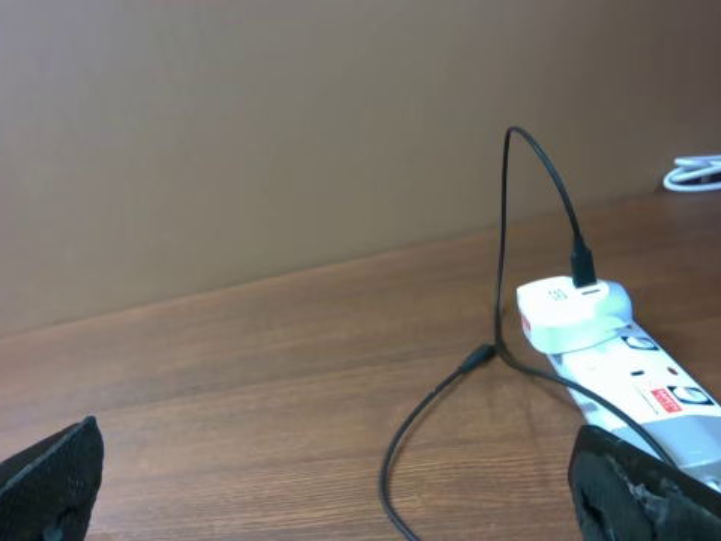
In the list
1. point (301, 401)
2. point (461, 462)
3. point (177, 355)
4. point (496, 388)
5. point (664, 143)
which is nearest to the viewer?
point (461, 462)

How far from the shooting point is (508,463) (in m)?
0.31

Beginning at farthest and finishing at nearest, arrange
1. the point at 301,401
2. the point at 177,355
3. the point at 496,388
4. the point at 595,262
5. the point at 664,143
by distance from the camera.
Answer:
1. the point at 664,143
2. the point at 177,355
3. the point at 595,262
4. the point at 301,401
5. the point at 496,388

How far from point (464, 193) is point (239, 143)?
0.914 ft

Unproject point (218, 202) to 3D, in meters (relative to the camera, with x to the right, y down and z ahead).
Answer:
(-0.181, -0.087, 0.612)

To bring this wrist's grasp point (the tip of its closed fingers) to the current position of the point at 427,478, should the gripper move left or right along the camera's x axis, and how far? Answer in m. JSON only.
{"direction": "right", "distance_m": 0.047}

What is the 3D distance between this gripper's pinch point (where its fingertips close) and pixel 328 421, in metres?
0.29

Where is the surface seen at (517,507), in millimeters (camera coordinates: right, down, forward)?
(88, 134, 278)

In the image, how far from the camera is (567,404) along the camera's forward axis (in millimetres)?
335

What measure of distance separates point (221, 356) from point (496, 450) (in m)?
0.30

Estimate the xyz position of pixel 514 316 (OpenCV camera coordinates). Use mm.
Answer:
(136, 41, 440)

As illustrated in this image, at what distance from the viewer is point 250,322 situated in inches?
21.81

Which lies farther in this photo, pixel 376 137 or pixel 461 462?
pixel 376 137

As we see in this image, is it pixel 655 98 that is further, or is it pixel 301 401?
pixel 655 98

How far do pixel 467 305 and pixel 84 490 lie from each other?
417mm

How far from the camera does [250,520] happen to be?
1.026ft

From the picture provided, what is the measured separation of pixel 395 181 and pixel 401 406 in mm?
306

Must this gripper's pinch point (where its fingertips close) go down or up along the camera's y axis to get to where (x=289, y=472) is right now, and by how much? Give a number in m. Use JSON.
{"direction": "down", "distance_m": 0.108}

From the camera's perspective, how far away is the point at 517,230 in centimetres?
58.8

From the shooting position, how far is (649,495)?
7.4cm

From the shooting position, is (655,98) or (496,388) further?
(655,98)

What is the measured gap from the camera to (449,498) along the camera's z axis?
294mm

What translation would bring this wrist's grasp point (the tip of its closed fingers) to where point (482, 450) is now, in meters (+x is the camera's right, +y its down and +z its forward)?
(0.084, 0.082, 0.225)

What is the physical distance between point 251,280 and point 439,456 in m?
0.41

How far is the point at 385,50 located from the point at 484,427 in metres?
0.40

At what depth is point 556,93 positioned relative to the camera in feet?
1.79

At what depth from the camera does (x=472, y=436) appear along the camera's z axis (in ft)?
1.08
